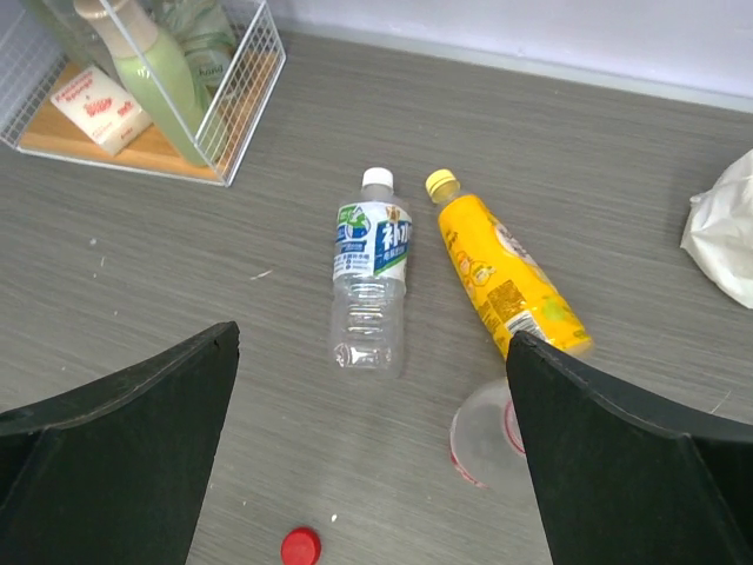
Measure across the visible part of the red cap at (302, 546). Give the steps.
True size ≈ 3.2 cm
Opposite edges: (281, 546), (320, 546)
Size in pixels = 320 - 281 = 39 px
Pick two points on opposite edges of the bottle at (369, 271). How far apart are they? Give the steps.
True size ≈ 6.1 cm
Opposite edges: (334, 270), (405, 274)
Size in pixels = √((405 - 334)² + (274 - 270)²) = 71 px
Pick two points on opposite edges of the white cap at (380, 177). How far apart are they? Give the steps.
True size ≈ 2.7 cm
Opposite edges: (364, 176), (392, 178)
Size in pixels = √((392 - 364)² + (178 - 176)²) = 28 px
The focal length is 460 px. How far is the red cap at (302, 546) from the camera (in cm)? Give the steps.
Depth = focal length · true size / size in pixels = 460 · 3.2 / 39 = 37.7 cm
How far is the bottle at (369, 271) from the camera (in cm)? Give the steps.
Depth = focal length · true size / size in pixels = 460 · 6.1 / 71 = 39.5 cm
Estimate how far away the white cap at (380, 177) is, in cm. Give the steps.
Depth = focal length · true size / size in pixels = 460 · 2.7 / 28 = 44.4 cm
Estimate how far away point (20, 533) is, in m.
0.06
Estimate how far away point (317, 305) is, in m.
0.46
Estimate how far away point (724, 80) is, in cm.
50.4
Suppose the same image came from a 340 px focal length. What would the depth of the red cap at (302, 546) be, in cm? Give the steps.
Depth = focal length · true size / size in pixels = 340 · 3.2 / 39 = 27.9 cm
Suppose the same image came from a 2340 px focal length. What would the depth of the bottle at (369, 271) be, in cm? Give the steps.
Depth = focal length · true size / size in pixels = 2340 · 6.1 / 71 = 201.0 cm
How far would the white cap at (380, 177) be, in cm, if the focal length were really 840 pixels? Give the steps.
Depth = focal length · true size / size in pixels = 840 · 2.7 / 28 = 81.0 cm
